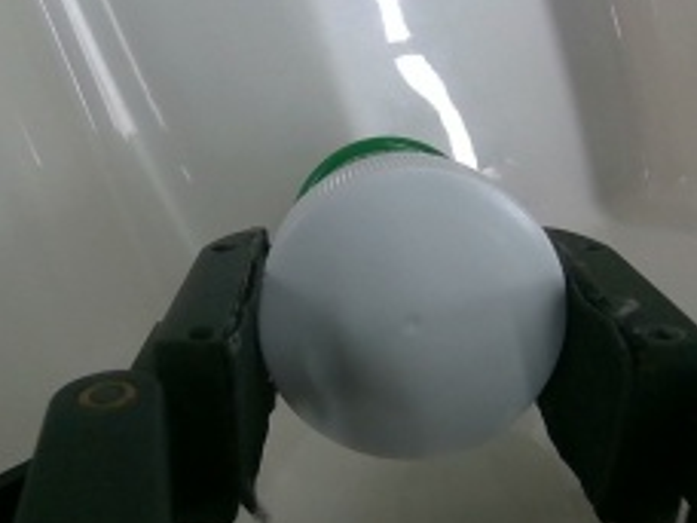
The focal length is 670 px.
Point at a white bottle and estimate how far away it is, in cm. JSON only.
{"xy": [414, 282], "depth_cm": 8.7}
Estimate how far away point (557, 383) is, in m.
0.091
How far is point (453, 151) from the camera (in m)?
0.194
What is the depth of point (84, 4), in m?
0.176
